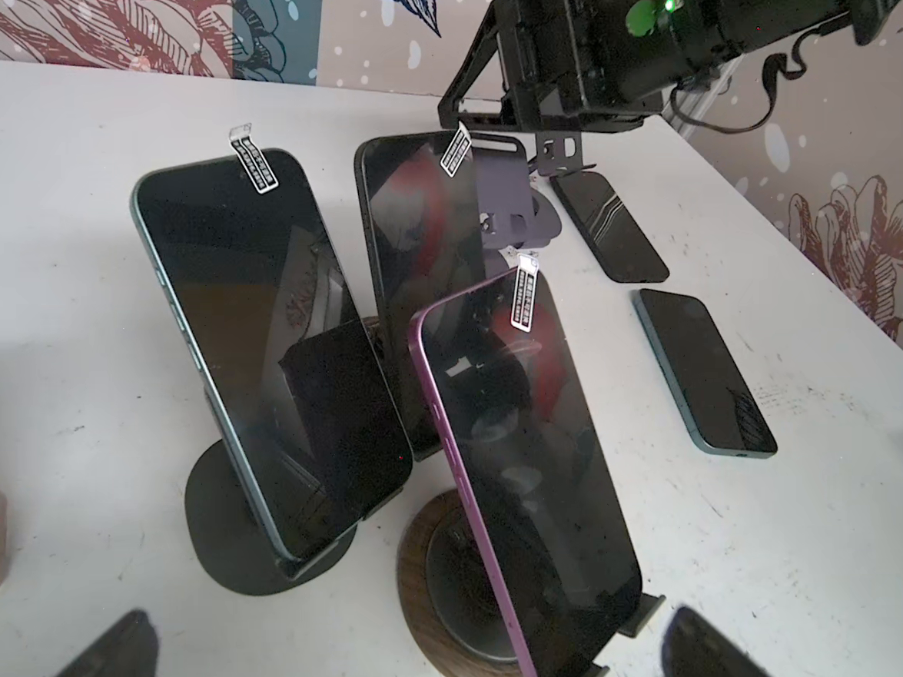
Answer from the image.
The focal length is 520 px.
<question>Hey, can you tell whether the gripper is left or right of the black stand near (232,546) in this picture?</question>
<answer>right</answer>
<question>Which side of the image would the purple-edged phone move toward on its way to the black stand near (232,546), the left or the right?</question>
<answer>left</answer>
<question>If the gripper moves 5.4 cm forward, will its fingertips overshoot the purple-edged phone?</question>
<answer>no</answer>
<question>For moving the purple-edged phone to the black stand near (232,546), state the direction in the image: up or down.</question>
<answer>down</answer>
